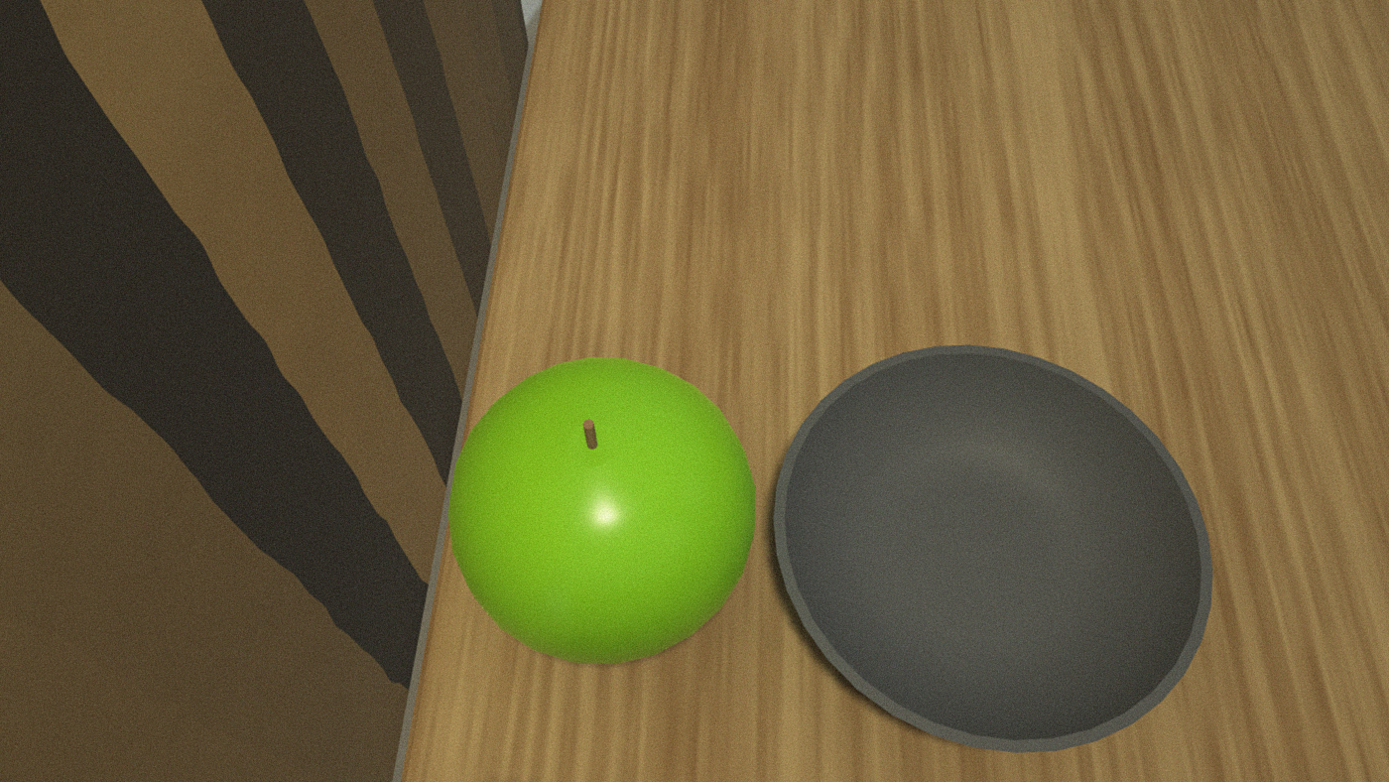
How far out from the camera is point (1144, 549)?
11.38 inches

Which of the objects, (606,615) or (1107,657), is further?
(1107,657)

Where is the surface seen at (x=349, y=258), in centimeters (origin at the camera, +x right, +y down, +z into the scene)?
(-26.0, -10.0, 76.7)

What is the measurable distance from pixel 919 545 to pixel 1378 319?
0.613 ft

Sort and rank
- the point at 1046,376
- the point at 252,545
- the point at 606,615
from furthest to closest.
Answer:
the point at 252,545 > the point at 1046,376 > the point at 606,615

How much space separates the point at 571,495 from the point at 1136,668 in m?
0.157

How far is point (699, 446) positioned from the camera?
0.808 feet

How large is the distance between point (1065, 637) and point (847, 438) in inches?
3.25

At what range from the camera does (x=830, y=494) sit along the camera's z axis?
0.988 ft

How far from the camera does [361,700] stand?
83.4 centimetres

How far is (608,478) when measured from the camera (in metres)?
0.235

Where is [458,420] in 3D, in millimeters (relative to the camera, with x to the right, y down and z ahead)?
(-258, 32, 1112)

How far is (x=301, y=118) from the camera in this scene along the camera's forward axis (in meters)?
0.669

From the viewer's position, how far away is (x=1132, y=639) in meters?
0.277

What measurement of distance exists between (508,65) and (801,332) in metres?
1.057

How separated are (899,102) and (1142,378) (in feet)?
0.467

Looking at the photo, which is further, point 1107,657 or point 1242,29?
point 1242,29

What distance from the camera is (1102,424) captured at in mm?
300

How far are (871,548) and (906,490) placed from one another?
2.2cm

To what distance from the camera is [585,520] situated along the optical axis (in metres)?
0.232

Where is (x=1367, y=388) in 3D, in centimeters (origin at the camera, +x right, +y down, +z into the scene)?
(22.1, -0.1, 33.3)

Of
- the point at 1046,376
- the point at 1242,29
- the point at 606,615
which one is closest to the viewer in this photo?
the point at 606,615

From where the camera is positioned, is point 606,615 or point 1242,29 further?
point 1242,29
